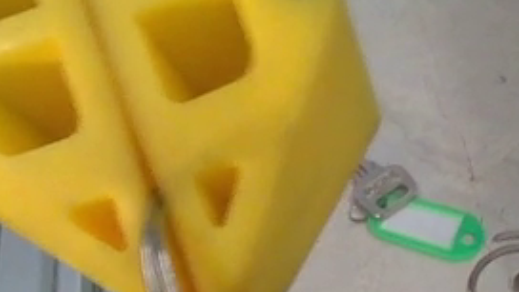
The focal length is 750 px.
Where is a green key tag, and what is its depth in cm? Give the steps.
Pixel: (435, 229)
Endpoints: (387, 217), (483, 241)
Span in pixels = √((483 - 387)² + (241 - 217)²) = 99 px
Actual span ≈ 4.0 cm
Depth = focal length × actual span / span in pixels = 750 × 4.0 / 99 = 30.3 cm
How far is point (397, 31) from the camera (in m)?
0.362
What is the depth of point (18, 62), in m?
0.076
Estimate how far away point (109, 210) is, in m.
0.078
